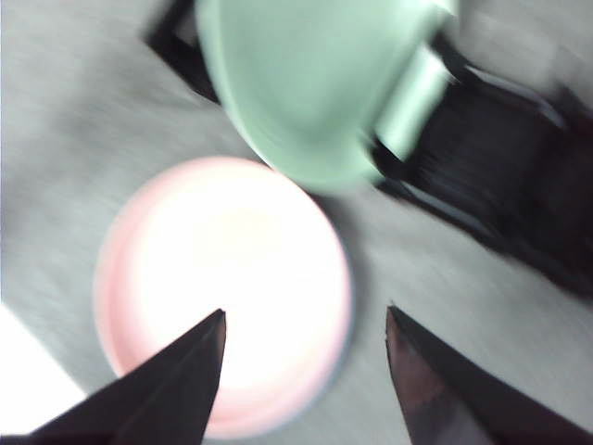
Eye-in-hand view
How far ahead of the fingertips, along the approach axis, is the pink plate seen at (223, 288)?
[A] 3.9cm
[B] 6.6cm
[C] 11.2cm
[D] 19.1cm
[D] 19.1cm
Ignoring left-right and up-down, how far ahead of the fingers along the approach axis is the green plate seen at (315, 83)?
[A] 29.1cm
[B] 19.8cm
[B] 19.8cm
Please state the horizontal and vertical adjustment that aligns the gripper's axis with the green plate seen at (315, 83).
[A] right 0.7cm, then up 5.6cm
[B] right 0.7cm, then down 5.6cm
[A] right 0.7cm, then up 5.6cm
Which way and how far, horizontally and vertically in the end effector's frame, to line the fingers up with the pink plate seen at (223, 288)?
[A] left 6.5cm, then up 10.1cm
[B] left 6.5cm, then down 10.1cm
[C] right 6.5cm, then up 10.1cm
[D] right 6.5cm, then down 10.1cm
[B] left 6.5cm, then down 10.1cm
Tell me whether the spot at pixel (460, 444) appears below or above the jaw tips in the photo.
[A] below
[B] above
[A] below
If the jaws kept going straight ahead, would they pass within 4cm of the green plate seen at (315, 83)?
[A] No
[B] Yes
[A] No
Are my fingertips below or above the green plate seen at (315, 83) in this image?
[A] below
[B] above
[A] below
